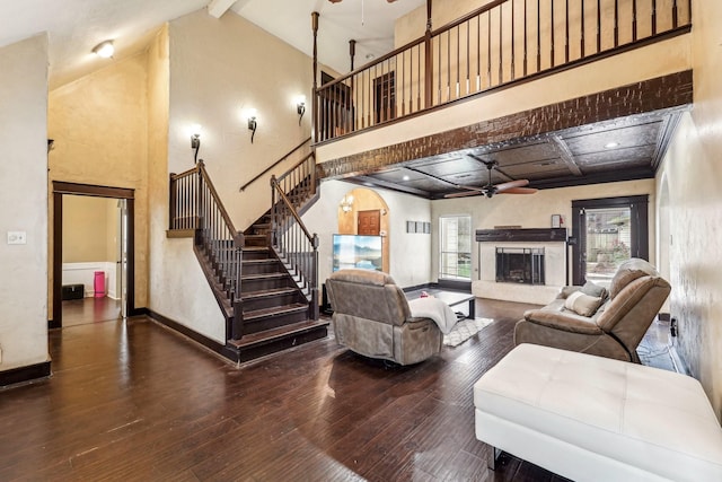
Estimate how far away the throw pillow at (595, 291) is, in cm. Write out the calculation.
Opposite edges: (582, 285), (607, 295)
Actual size ≈ 33.3 cm
Size in pixels = √((607 − 582)² + (295 − 285)²) = 27 px
Focal length ≈ 320 px
Distance from the camera = focal length × actual size / size in pixels = 320 × 33.3 / 27 = 394.7 cm
